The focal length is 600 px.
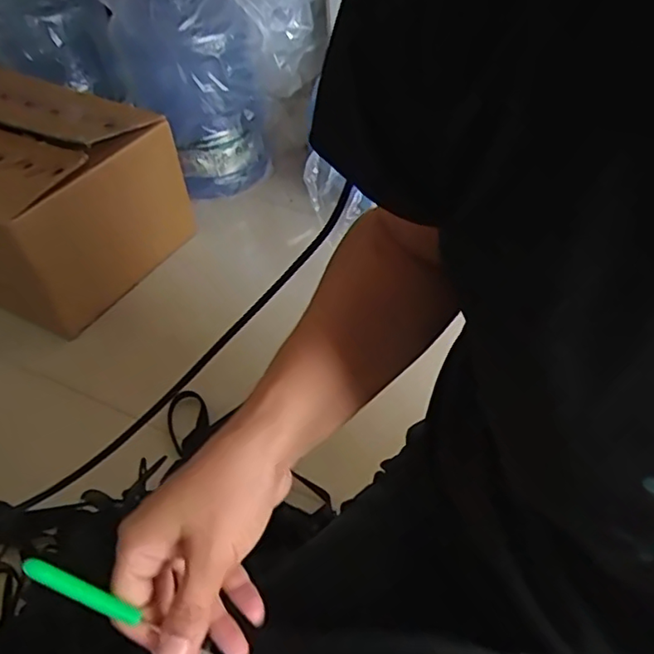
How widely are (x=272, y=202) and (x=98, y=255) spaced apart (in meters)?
0.448

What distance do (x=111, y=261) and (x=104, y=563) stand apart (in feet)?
2.131

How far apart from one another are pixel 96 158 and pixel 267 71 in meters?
0.592

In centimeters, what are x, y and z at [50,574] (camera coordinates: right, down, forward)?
(-13.8, 12.4, 30.8)

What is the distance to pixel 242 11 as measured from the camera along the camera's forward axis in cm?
132.2

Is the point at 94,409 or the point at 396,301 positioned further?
the point at 94,409

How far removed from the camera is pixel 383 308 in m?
0.406

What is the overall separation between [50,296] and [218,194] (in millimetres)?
449

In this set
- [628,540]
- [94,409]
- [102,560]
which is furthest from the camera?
[94,409]

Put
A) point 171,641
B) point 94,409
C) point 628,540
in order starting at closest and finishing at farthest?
1. point 628,540
2. point 171,641
3. point 94,409

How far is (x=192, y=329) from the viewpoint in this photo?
127.3 centimetres

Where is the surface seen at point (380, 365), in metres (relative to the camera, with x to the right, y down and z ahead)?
(0.036, 0.026, 0.400)

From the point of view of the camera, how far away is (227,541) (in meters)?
0.303

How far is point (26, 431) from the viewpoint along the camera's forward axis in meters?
1.149

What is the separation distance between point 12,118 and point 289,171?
2.054ft

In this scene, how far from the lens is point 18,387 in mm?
1094

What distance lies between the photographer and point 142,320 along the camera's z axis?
1.198 m

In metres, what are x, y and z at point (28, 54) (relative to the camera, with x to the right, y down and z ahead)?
(-0.596, -0.547, 1.273)

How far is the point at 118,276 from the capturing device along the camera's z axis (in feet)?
4.274

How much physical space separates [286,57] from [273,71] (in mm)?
106

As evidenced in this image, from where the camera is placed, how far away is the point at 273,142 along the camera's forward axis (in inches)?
58.75

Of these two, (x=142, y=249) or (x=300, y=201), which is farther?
(x=300, y=201)
